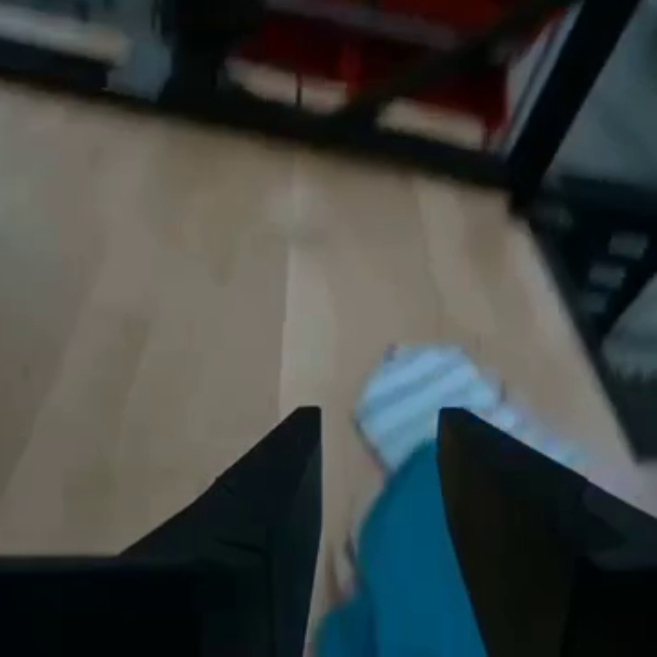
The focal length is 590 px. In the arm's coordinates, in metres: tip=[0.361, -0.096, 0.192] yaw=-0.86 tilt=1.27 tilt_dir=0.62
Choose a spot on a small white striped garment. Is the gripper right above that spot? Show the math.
Small white striped garment: pixel (427, 380)
Where the gripper would land: below the picture
Offset right in the picture ≈ 0.095 m
Offset up in the picture ≈ 0.198 m
Picture right, in the arm's axes = (cos(yaw), sin(yaw)) = (cos(-0.86), sin(-0.86)) = (0.652, -0.758)
Picture up, in the arm's axes = (-sin(yaw), cos(yaw)) = (0.758, 0.652)
Move = offset right · picture right + offset up · picture up = 0.095 · (0.652, -0.758) + 0.198 · (0.758, 0.652) = (0.212, 0.057) m
New position = tip + move = (0.361, -0.096) + (0.212, 0.057) = (0.573, -0.039) m
Distance to move = √(0.212² + 0.057²) = 0.220 m
Lined up (within 0.02 m)? 0.220 ≥ 0.02, so no
